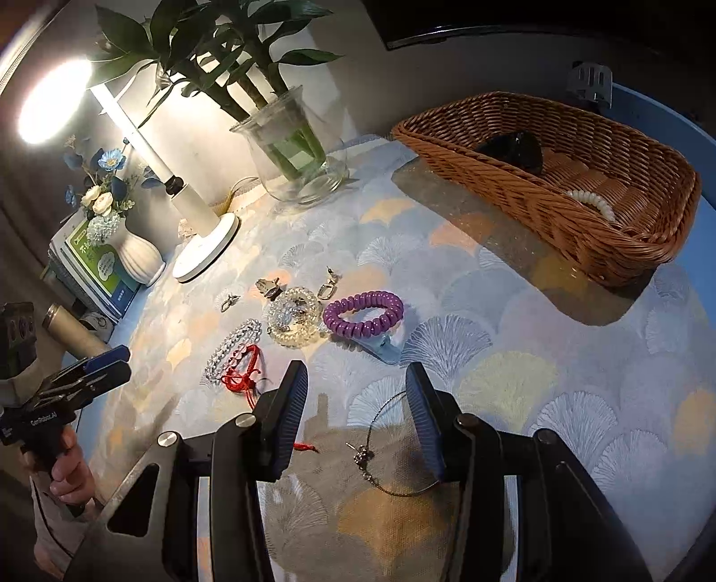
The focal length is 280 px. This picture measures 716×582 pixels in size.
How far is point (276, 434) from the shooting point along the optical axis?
0.234 feet

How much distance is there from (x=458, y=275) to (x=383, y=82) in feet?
1.178

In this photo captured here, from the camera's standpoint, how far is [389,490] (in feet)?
0.392

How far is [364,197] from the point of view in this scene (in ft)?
1.035

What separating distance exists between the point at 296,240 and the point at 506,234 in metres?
0.229

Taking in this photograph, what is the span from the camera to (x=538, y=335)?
0.447 ft

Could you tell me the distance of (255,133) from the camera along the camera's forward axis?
28.2cm

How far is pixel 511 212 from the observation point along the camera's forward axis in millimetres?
193

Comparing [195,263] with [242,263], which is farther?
[195,263]

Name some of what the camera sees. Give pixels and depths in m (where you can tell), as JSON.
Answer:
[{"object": "wicker basket", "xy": [551, 197], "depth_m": 0.112}, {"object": "charm", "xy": [385, 448], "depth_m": 0.136}, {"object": "purple spiral band", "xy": [364, 314]}, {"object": "white bead bracelet", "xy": [592, 201]}]

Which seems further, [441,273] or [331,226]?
[331,226]

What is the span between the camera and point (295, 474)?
144 mm

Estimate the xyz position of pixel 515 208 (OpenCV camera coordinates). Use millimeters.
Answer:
(123, -69, 180)

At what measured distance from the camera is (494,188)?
0.186 meters

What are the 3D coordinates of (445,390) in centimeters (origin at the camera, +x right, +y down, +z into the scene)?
(5.0, 5.2, 14.3)

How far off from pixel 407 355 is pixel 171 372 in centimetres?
27.6

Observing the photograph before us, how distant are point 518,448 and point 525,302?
0.391 ft
